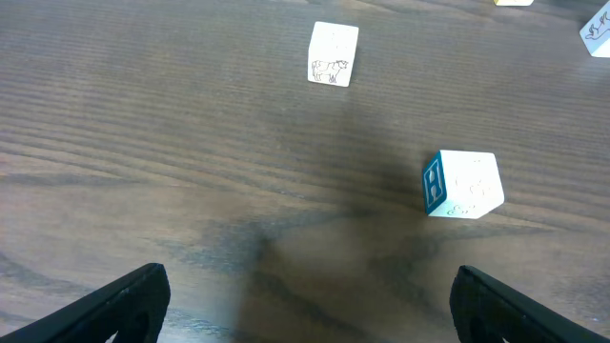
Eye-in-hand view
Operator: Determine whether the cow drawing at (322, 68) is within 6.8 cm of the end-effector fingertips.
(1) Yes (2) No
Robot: 2
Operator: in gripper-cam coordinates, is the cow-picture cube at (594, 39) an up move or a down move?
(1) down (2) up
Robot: 2
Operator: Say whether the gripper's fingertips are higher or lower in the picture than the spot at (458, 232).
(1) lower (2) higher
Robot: 1
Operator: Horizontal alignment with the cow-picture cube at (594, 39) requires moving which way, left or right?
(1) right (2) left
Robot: 1
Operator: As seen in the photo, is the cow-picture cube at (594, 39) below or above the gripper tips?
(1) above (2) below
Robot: 1
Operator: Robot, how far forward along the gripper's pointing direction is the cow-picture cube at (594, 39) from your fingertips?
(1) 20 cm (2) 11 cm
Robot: 1
